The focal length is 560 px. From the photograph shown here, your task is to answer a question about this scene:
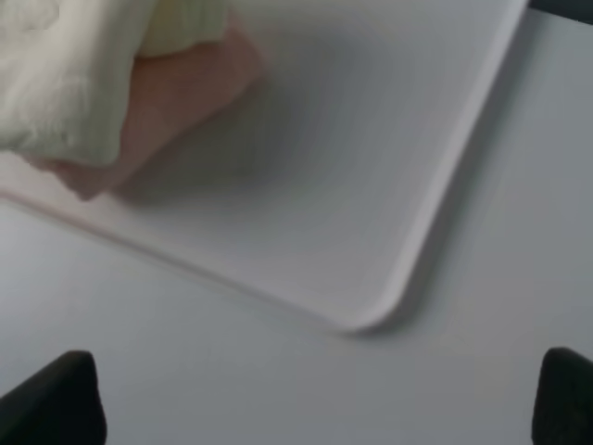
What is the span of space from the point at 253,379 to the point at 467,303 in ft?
0.403

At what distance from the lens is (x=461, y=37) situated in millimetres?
323

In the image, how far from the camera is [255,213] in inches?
12.47

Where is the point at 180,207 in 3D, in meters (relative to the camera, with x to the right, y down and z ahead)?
(-0.065, -0.011, 0.320)

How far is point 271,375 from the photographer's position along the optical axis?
303mm

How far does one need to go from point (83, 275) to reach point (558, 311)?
261mm

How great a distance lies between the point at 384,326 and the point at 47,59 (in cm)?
20.7

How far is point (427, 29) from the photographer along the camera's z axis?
1.068 feet

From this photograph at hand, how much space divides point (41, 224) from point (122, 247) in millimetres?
50

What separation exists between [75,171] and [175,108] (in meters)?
0.062

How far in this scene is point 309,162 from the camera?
31.9 cm

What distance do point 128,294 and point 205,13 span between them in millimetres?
156

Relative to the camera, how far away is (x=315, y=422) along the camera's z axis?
0.298 metres

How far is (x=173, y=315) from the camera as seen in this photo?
1.021 feet

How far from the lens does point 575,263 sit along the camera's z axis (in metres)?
0.303

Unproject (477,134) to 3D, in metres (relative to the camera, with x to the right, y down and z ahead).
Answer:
(0.103, -0.051, 0.315)

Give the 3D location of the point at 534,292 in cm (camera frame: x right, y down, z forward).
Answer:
(12.9, 3.5, 30.2)

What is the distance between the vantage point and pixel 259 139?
1.059 feet
